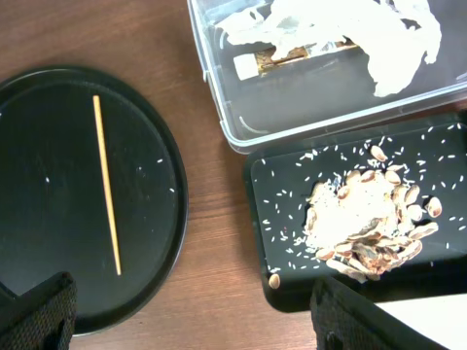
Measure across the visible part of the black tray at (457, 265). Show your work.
True size ~ 19.4 cm
Edges: (372, 128), (391, 299)
Apparent size = sqrt((391 - 372)**2 + (299 - 128)**2) = 172 px
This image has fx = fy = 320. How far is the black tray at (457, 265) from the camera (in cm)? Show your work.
Depth = focal length * true size / apparent size = 320 * 19.4 / 172 = 36.1 cm
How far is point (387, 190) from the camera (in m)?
0.36
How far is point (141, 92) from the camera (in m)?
0.42
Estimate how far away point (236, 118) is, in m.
0.40
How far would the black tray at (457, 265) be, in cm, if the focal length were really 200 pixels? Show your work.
Depth = focal length * true size / apparent size = 200 * 19.4 / 172 = 22.6 cm
